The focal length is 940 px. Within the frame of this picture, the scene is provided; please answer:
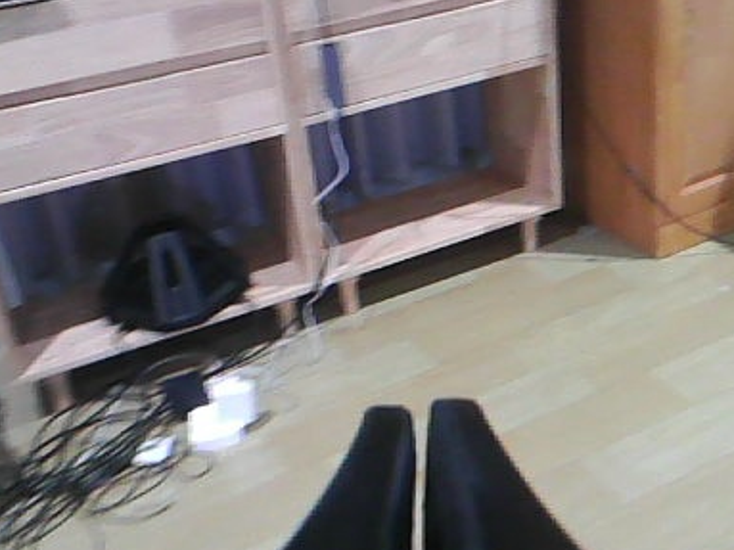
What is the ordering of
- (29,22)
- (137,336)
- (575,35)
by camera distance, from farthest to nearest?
(575,35)
(137,336)
(29,22)

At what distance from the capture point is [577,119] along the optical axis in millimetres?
2138

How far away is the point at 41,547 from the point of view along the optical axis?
1531 mm

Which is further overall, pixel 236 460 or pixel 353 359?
pixel 353 359

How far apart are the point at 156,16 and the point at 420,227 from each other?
2.472 feet

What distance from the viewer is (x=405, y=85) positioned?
71.69 inches

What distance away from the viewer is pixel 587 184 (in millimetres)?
2196

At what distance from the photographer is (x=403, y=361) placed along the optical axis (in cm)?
184.4

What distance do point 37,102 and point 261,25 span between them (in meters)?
0.40

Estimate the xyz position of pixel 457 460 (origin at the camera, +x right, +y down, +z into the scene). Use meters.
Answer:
(0.009, 0.019, 0.100)

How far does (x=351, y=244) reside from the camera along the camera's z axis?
2064 mm

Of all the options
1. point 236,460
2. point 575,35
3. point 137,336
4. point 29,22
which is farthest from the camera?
point 575,35

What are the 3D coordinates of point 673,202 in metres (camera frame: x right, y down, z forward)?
(0.658, -0.155, 2.003)

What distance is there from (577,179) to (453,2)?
0.62m

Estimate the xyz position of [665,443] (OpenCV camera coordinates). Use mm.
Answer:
(482, 272, 1524)

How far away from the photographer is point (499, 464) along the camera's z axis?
0.10 m

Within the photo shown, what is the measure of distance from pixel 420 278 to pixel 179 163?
0.58 meters

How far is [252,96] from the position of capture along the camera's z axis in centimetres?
171.2

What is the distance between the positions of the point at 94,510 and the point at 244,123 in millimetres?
701

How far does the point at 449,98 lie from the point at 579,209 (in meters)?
0.42

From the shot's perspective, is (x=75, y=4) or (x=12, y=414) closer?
(x=75, y=4)

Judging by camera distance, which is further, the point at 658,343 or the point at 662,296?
the point at 662,296

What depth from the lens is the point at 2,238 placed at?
197.0 centimetres
